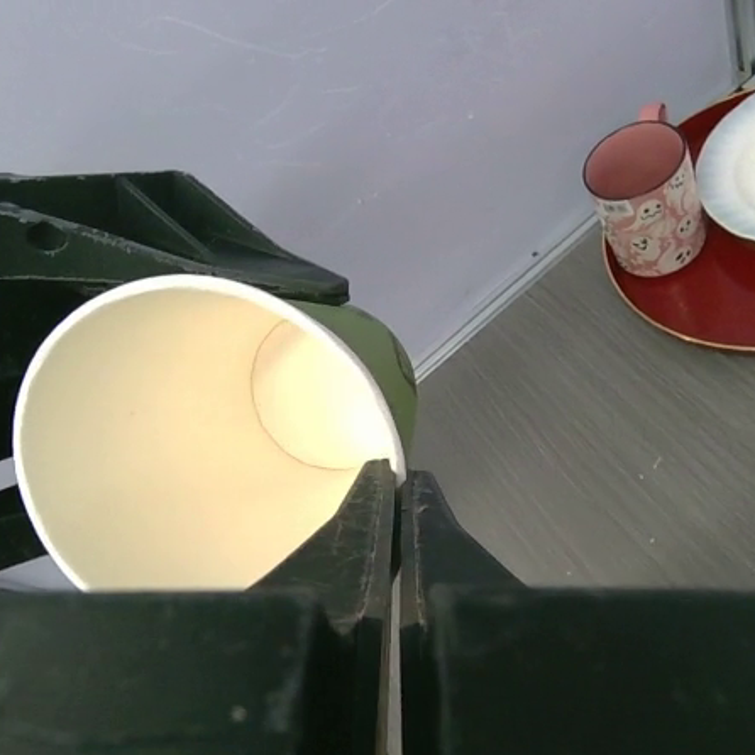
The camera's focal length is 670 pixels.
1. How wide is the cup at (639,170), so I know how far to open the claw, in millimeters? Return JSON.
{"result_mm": 81}
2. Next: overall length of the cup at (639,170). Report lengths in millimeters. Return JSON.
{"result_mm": 138}
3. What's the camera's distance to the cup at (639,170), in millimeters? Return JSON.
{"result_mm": 552}
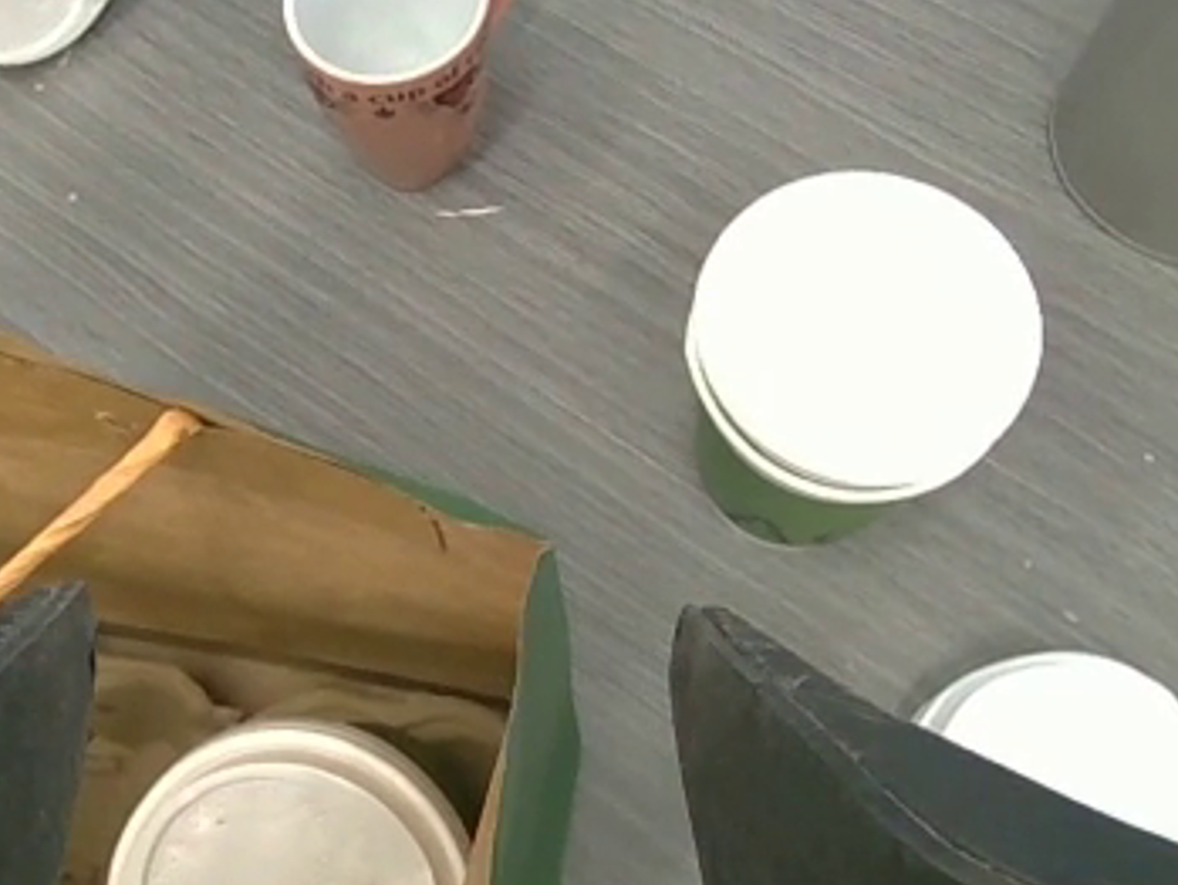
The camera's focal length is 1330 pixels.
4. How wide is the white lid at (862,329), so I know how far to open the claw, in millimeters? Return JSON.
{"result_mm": 88}
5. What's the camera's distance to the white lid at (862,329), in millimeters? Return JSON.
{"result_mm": 345}
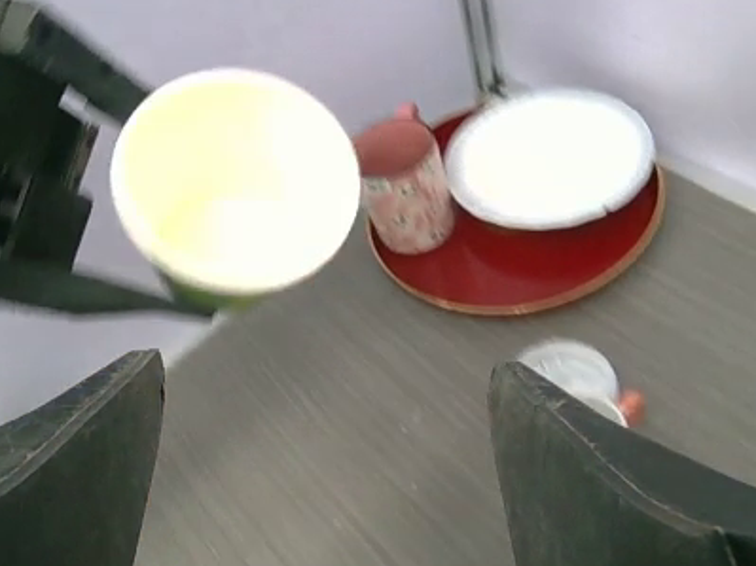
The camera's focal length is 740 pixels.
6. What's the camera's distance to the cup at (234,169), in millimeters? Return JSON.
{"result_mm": 298}
